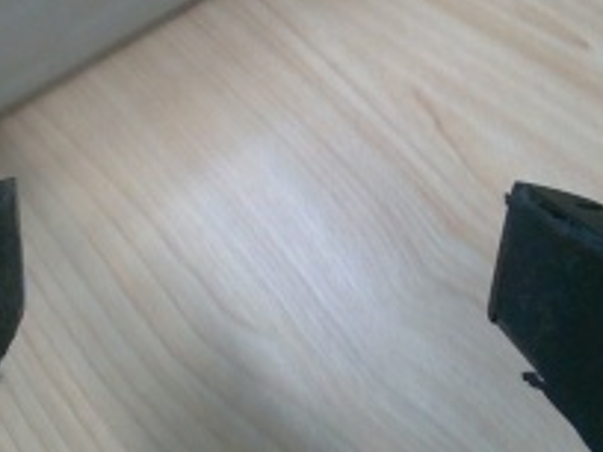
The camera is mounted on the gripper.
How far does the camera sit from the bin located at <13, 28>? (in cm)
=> It's roughly 18.6 cm from the lens.
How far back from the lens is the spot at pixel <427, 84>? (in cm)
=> I'd estimate 22.5 cm.
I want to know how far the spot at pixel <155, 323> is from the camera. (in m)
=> It's about 0.177 m away.
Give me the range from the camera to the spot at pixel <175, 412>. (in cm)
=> The camera is 16.5 cm from the spot at pixel <175, 412>.
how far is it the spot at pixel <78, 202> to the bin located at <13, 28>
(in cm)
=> My estimate is 5.9 cm.
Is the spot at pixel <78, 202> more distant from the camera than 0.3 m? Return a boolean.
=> false
